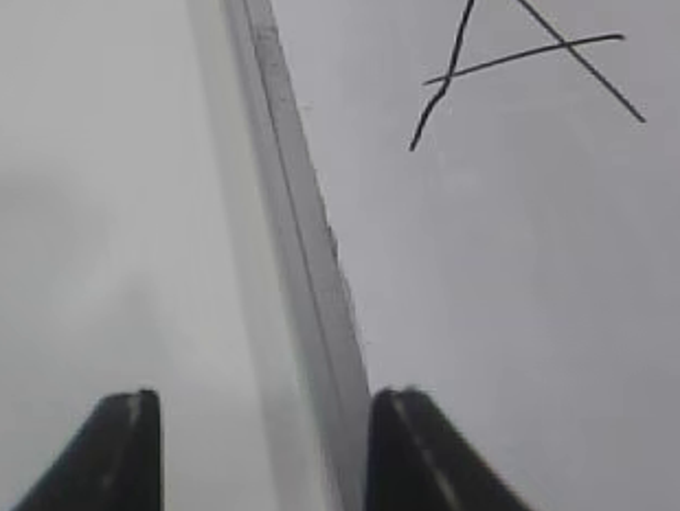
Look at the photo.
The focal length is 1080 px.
Relative to the camera, point (174, 367) sits at a depth of 14.7 inches.
Along the camera's viewing axis, point (130, 117) is 17.2 inches out.
Measured in 3D, the distance from point (448, 409) to point (130, 117) is 7.0 inches.
